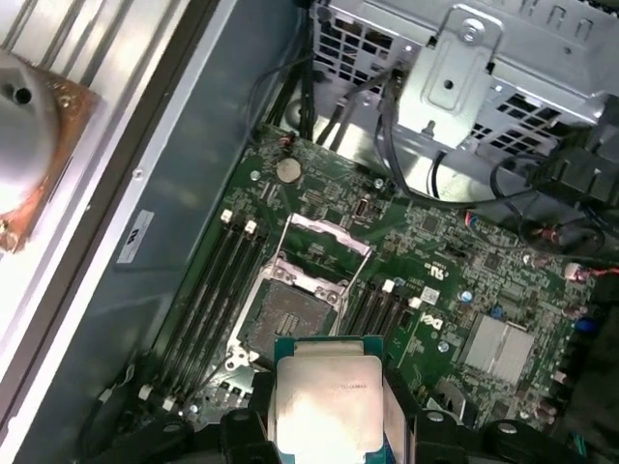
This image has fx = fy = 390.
How far off is the perforated metal drive cage at (464, 68) from the socket at (291, 313) in cm? 21
How far off is the surface at (311, 401) from the cpu cover at (337, 233) in cm? 13
How far off is the surface at (30, 219) from the surface at (589, 283) in cm? 47
How far off is the surface at (107, 39) from the surface at (492, 431) in cm? 40
How far off is the surface at (364, 155) from the surface at (247, 344) in cm? 18
Which is nearer to us in this shot, the cpu cover at (337, 233) or the surface at (30, 219)? cpu cover at (337, 233)
Camera distance of the socket at (291, 313) in cm? 30
How far does the perforated metal drive cage at (464, 68) lie from the point of view of this shot in cm? 24
